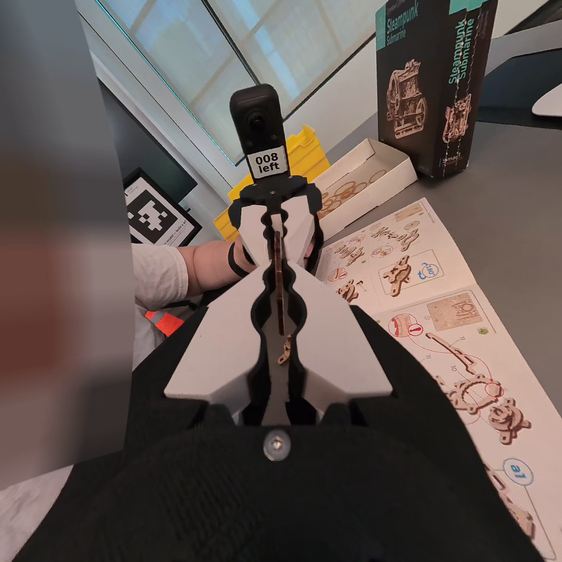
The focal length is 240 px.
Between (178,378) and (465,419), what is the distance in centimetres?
15.6

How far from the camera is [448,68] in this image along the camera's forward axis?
21.0cm

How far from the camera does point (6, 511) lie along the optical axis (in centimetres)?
21.4

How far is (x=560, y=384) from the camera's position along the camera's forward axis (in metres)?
0.119

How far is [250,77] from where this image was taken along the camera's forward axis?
2375 millimetres

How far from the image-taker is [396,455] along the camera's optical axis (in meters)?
0.049

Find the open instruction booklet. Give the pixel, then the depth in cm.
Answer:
[426,304], 19.0 cm

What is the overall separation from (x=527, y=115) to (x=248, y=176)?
1.866 ft

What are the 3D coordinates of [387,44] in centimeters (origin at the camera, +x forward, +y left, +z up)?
(30.4, -13.7, 30.5)

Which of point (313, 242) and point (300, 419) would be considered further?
point (313, 242)

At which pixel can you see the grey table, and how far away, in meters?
(501, 182), 0.222 meters

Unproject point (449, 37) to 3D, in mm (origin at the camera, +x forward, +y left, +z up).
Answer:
(199, -142, 206)

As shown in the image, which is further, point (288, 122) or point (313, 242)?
point (288, 122)

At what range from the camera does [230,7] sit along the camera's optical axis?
2.097 metres

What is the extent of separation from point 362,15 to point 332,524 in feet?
10.780

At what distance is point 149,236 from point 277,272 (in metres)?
0.949

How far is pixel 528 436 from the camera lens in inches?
4.51

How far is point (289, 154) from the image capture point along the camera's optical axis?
0.459 meters

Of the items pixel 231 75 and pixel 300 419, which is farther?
pixel 231 75
